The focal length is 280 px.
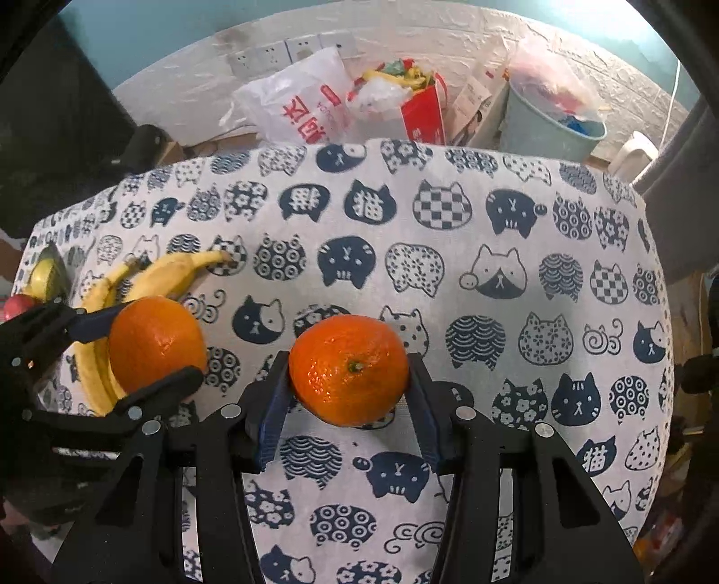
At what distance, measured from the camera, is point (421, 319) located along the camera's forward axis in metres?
0.170

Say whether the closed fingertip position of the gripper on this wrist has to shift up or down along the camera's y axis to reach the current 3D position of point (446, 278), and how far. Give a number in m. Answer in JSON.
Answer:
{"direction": "up", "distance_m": 0.045}

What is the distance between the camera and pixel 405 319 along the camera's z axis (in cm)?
17.0

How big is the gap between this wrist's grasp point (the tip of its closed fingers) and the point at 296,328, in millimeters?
65

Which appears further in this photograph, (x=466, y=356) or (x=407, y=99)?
(x=407, y=99)

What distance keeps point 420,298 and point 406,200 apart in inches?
2.71

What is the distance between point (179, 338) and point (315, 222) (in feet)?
0.395

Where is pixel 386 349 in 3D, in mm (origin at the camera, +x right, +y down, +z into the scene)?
(14, 21, 97)

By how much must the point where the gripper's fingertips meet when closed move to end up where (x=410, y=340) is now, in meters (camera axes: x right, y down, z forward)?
(0.038, -0.006, 0.037)

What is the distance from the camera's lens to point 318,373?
0.091m

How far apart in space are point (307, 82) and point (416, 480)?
68.2 centimetres

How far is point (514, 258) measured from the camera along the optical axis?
0.540ft

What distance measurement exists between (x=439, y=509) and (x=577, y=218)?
0.224 metres

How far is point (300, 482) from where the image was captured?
146 millimetres

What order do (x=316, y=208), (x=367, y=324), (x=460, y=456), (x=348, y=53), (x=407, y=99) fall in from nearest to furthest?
(x=460, y=456)
(x=367, y=324)
(x=316, y=208)
(x=407, y=99)
(x=348, y=53)

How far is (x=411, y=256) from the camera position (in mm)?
179

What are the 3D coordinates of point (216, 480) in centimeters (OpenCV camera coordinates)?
(-3.1, 4.4, 4.8)

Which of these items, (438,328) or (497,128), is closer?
(438,328)

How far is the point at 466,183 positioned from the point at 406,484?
197 mm

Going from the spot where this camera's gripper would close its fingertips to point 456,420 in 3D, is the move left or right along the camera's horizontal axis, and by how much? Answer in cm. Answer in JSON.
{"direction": "right", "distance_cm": 3.1}

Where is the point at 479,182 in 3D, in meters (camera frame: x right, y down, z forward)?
(0.090, -0.075, 0.165)

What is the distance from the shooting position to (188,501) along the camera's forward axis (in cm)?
13.9

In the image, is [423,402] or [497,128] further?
[497,128]

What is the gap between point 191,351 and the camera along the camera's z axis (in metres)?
0.136

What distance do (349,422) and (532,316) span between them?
14.1cm

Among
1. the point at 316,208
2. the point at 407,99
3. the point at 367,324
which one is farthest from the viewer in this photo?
the point at 407,99

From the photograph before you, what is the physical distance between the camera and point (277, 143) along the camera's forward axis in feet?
1.865
